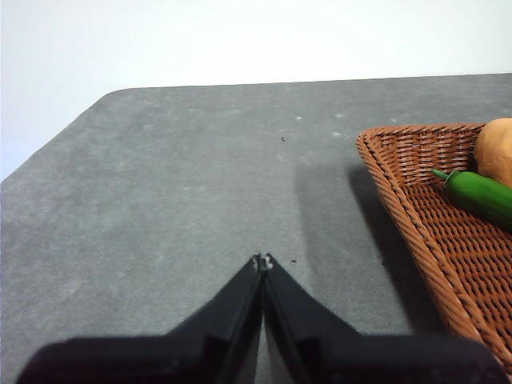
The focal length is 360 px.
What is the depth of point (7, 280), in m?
0.297
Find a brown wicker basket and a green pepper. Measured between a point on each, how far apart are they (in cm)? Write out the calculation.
Brown wicker basket: pixel (461, 252), depth ≈ 28.8 cm
Green pepper: pixel (477, 194), depth ≈ 31.7 cm
Offset in the image plane ≈ 5.5 cm
Depth offset = 31.7 − 28.8 = 2.9 cm
Total distance = √(offset in the image plane² + depth offset²) = √(5.5² + 2.9²) = 6.2 cm
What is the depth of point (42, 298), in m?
0.280
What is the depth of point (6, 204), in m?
0.393
